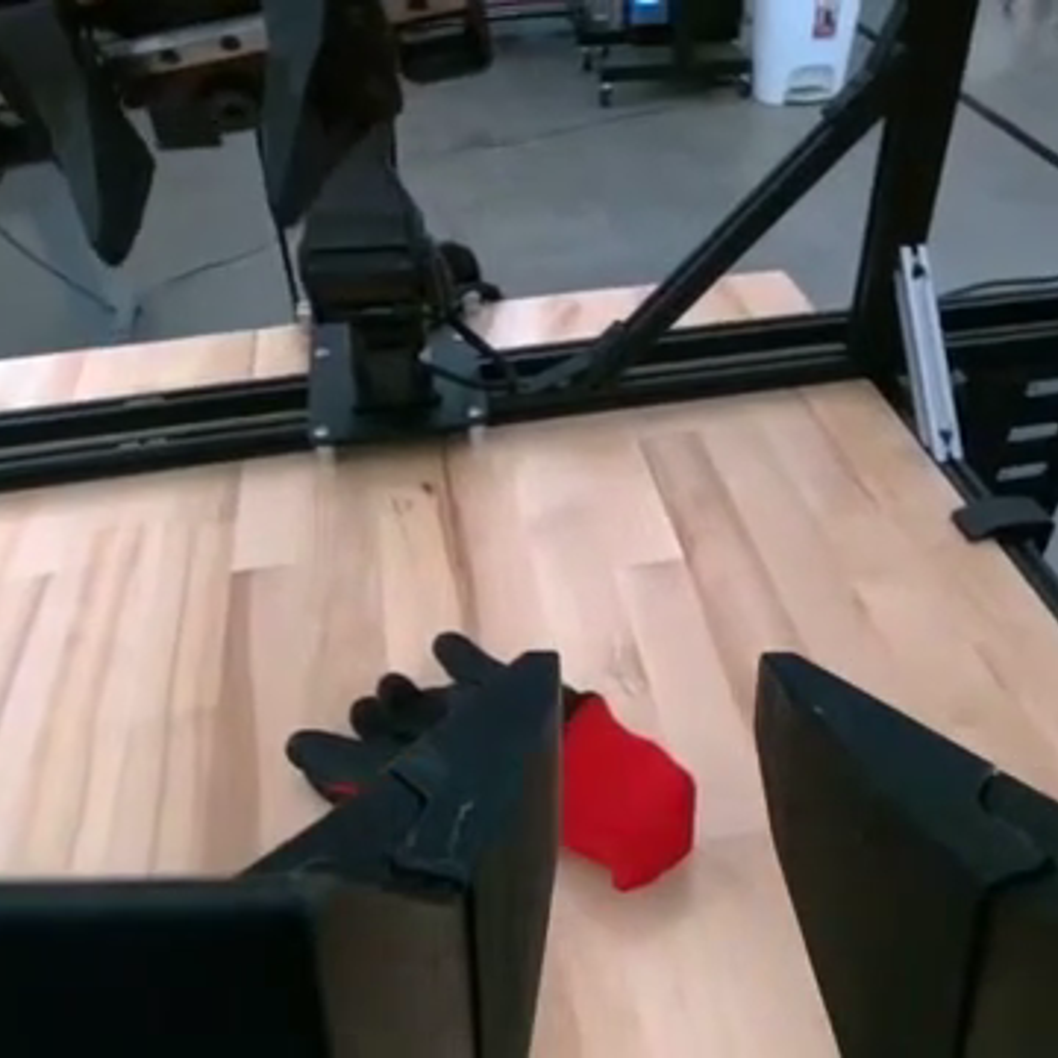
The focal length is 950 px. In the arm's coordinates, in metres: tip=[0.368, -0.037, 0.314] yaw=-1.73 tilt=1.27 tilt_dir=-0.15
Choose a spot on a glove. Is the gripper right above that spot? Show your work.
Glove: pixel (624, 780)
Where the gripper would land: below the picture
Offset right in the picture ≈ 0.001 m
Offset up in the picture ≈ 0.195 m
Picture right, in the arm's axes = (cos(yaw), sin(yaw)) = (cos(-1.73), sin(-1.73)) = (-0.159, -0.987)
Picture up, in the arm's axes = (-sin(yaw), cos(yaw)) = (0.987, -0.159)
Move = offset right * picture right + offset up * picture up = 0.001 * (-0.159, -0.987) + 0.195 * (0.987, -0.159) = (0.192, -0.032) m
New position = tip + move = (0.368, -0.037) + (0.192, -0.032) = (0.560, -0.069) m
Length of the move = sqrt(0.192^2 + (-0.032)^2) = 0.195 m
Lined up (within 0.02 m)? 0.195 >= 0.02, so no
